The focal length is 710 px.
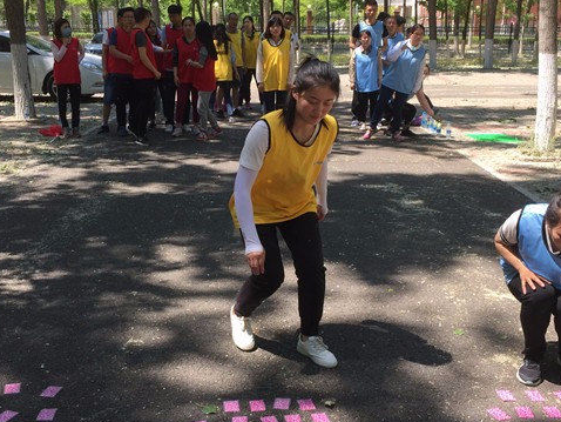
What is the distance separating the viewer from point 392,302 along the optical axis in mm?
4975

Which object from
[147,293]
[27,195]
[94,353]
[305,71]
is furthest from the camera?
[27,195]

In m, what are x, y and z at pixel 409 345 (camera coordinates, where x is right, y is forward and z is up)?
(0.78, 4.32, -0.81)

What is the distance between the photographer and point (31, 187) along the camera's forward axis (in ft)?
27.2

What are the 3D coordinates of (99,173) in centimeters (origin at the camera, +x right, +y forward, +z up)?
(-231, 910, 48)

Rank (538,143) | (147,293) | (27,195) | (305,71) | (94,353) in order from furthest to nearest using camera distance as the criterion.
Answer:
(538,143)
(27,195)
(147,293)
(94,353)
(305,71)

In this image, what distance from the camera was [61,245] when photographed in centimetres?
617

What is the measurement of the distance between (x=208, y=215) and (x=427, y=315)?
3028 millimetres

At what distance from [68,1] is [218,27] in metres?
61.6

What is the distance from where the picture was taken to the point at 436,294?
5.13 m

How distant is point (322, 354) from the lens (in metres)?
4.04

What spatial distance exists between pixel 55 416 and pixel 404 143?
29.2 feet

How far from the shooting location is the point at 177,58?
38.1ft

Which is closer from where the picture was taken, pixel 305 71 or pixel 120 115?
pixel 305 71

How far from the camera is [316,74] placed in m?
3.43

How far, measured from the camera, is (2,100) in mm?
17318

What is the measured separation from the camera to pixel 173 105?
1275 centimetres

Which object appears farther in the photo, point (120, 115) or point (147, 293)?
point (120, 115)

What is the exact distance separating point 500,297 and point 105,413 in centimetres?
293

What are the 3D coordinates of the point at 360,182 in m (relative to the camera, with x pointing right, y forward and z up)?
(0.97, 8.69, 0.34)

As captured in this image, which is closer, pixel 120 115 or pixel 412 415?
pixel 412 415

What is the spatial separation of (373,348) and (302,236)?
88cm

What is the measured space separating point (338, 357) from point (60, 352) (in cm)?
165
